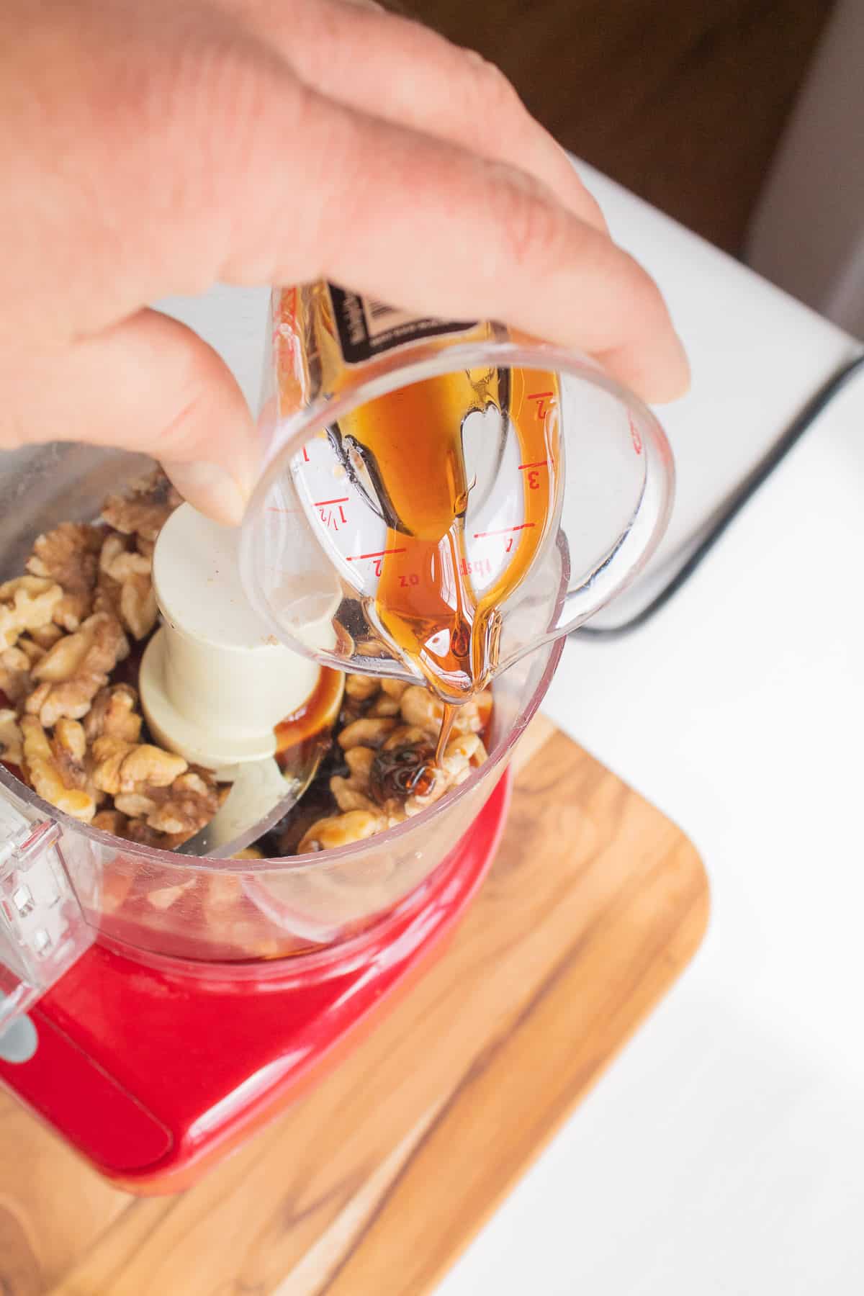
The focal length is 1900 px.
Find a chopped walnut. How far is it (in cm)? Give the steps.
Location: (77, 669)
Endpoints: (38, 716), (117, 620)
Size in the image = √((117 - 38)² + (716 - 620)²) = 124 px
Actual size ≈ 2.1 cm
Distance from the camera = focal length · actual size / size in the image = 1900 · 2.1 / 124 = 32.2 cm
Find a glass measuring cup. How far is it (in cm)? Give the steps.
Location: (515, 486)
Endpoints: (267, 471), (667, 505)
Size in the image = √((667 - 267)² + (505 - 471)²) = 401 px
Actual size ≈ 6.1 cm
Distance from the camera = focal length · actual size / size in the image = 1900 · 6.1 / 401 = 28.9 cm
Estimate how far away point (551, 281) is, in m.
0.221
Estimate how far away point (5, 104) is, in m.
0.203
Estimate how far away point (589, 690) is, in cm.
40.2
